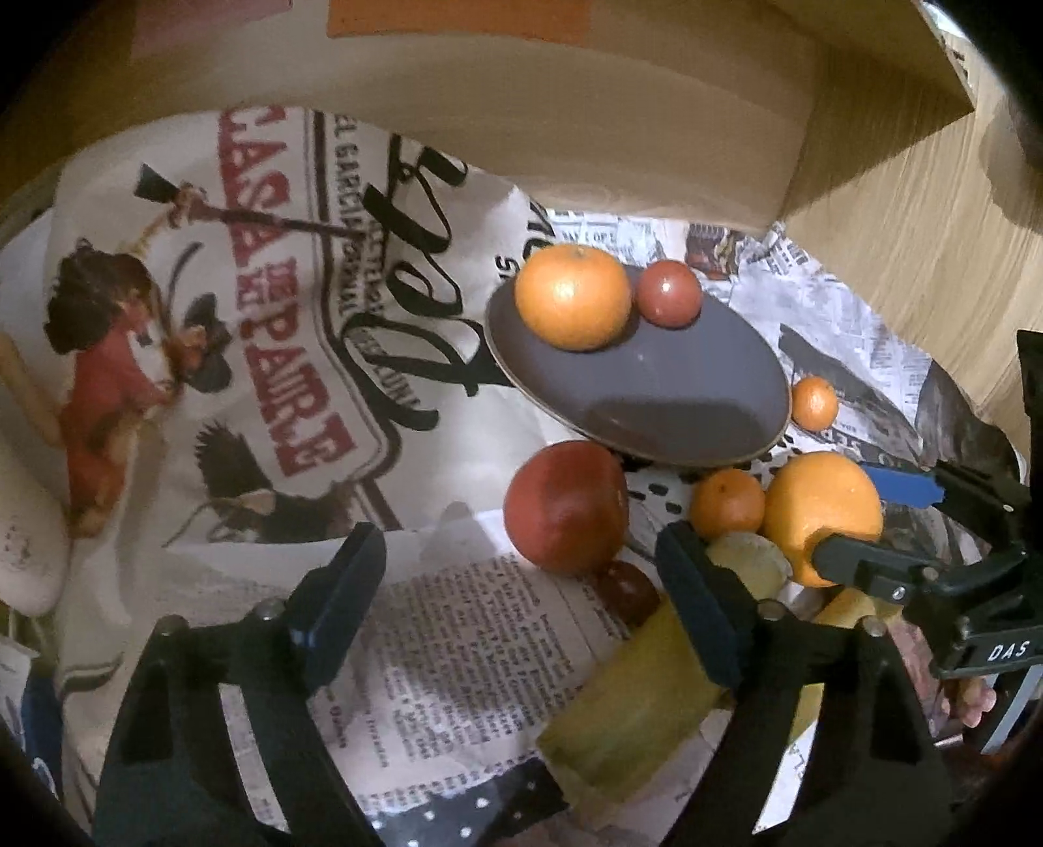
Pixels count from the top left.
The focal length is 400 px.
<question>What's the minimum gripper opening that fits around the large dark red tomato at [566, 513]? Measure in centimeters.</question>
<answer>4.3 centimetres</answer>
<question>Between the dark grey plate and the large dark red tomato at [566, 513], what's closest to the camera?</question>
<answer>the large dark red tomato</answer>
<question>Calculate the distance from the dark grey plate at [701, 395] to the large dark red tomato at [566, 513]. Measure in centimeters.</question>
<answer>13.8 centimetres</answer>
